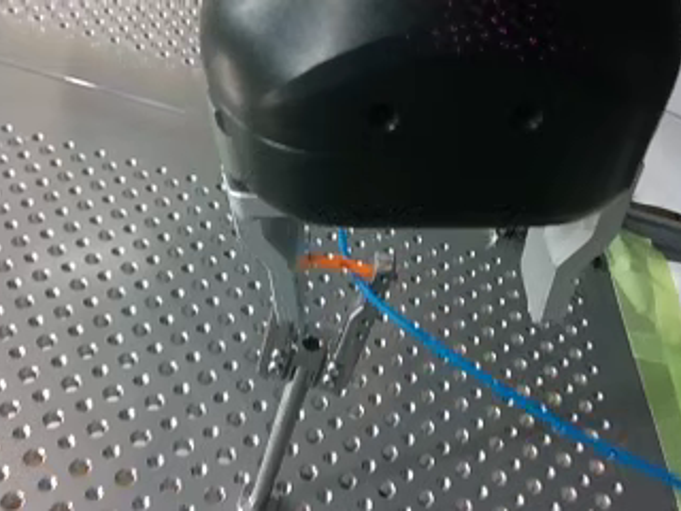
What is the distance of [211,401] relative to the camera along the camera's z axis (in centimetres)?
32.9

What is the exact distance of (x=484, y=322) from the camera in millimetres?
412

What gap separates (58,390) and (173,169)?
18.0cm

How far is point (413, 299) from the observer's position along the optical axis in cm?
41.3

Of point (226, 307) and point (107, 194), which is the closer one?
point (226, 307)

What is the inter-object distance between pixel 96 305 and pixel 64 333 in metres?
0.023

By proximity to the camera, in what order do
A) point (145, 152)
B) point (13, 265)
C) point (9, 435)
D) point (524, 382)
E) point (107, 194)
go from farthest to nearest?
point (145, 152) → point (107, 194) → point (524, 382) → point (13, 265) → point (9, 435)

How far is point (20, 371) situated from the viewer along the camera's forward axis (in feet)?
1.042

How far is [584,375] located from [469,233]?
0.432 ft

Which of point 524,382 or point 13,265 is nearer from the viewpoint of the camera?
point 13,265

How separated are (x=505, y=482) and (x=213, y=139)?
306mm

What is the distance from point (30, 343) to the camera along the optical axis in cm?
32.9

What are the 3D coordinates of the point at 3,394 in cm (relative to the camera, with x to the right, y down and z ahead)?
(-15.6, 6.5, 30.7)

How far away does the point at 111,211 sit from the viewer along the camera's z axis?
15.92 inches

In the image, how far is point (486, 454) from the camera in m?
0.343

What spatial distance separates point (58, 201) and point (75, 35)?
19.3 centimetres

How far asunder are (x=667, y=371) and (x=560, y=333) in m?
0.076

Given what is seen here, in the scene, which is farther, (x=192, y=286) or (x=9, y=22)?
(x=9, y=22)

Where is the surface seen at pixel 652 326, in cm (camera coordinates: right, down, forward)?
(21.9, 5.0, 44.6)

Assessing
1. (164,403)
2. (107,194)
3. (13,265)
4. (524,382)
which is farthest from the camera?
(107,194)

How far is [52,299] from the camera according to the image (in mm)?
350

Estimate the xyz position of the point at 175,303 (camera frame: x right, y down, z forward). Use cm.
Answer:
(-9.2, 2.7, 36.7)

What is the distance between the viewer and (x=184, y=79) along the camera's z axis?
1.707 ft
